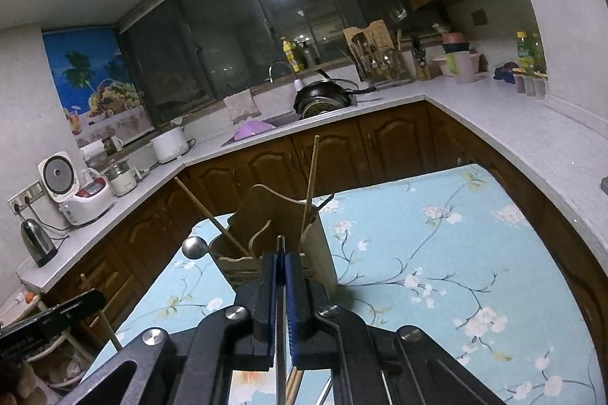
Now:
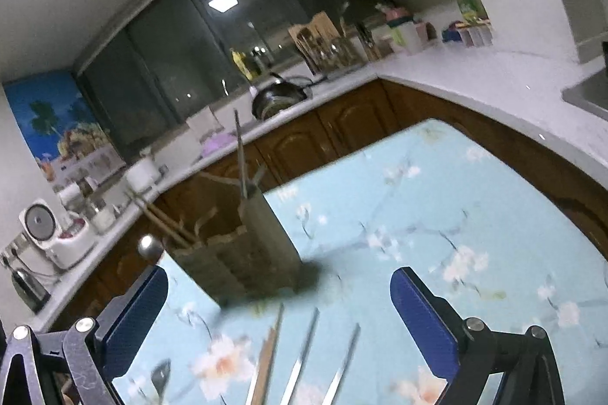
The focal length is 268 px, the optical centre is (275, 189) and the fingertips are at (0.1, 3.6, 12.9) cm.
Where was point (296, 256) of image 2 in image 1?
[335, 279]
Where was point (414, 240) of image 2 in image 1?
[447, 290]
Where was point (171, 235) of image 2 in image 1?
[220, 241]
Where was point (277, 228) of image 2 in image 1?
[326, 252]
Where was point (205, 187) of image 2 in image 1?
[263, 198]
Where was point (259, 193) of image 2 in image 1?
[317, 218]
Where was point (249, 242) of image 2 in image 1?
[302, 265]
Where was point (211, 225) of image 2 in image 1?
[263, 237]
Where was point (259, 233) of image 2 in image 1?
[313, 258]
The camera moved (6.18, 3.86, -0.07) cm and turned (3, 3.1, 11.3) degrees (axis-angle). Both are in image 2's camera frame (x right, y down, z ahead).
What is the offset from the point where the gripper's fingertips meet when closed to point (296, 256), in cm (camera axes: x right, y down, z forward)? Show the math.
Same point in image 1: (335, 279)
Lens distortion: too large to triangulate
Depth by eye ≈ 35.6 cm
Right of the camera = (x - centre x) × depth / focal length = (296 - 275) × 35.6 / 268 = 2.8 cm
Down from the camera = (y - centre y) × depth / focal length = (256 - 189) × 35.6 / 268 = 8.9 cm
From the fingertips = (right, down, depth) - fingertips = (2.8, 8.9, 35.6) - (0.1, 3.6, 12.9) = (2.7, 5.3, 22.7) cm
Is that point where the fingertips would close? no
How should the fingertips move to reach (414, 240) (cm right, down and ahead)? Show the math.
Same point in image 1: (447, 290)
Lens distortion: too large to triangulate
Depth by eye ≈ 27.9 cm
Right of the camera ≈ 16.2 cm
Down from the camera ≈ 5.9 cm
From the fingertips = (right, down, depth) - fingertips = (16.2, 5.9, 27.9) - (0.1, 3.6, 12.9) = (16.1, 2.3, 15.0) cm
Is that point where the fingertips would close? no
